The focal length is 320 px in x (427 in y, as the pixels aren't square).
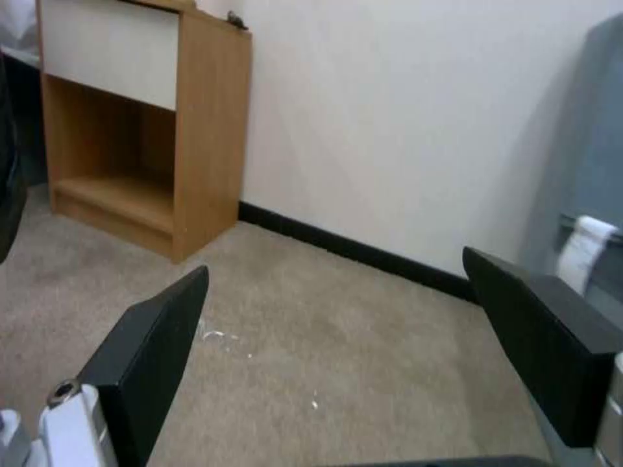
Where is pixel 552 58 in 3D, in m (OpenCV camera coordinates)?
(0.572, -0.305, 0.753)

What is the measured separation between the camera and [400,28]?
832 mm

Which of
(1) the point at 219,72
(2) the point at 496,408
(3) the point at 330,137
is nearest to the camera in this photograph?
(2) the point at 496,408

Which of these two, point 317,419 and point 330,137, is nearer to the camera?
point 317,419

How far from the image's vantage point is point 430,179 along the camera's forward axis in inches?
34.98

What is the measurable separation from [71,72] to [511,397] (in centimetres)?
110.2

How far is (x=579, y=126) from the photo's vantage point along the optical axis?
666 mm

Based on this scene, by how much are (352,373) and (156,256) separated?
520 mm

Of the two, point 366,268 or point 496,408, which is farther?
point 366,268

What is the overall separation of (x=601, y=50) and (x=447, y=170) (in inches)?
13.71

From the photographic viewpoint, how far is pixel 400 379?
617 mm

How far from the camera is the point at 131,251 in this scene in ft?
2.571

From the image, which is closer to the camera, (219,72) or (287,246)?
(219,72)

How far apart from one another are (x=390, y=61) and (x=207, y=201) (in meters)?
0.568

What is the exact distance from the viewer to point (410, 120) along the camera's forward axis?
87.2 cm

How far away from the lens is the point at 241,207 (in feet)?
3.482

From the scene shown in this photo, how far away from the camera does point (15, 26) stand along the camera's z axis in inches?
29.34

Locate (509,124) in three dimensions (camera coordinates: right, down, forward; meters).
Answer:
(0.502, -0.199, 0.807)

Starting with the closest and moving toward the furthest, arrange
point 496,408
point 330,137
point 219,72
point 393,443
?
point 393,443, point 496,408, point 219,72, point 330,137

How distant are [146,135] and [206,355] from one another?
0.757m

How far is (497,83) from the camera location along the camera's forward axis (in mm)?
795

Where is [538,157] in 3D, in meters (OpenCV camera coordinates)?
(0.575, -0.137, 0.803)

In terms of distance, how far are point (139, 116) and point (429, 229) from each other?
3.174 ft
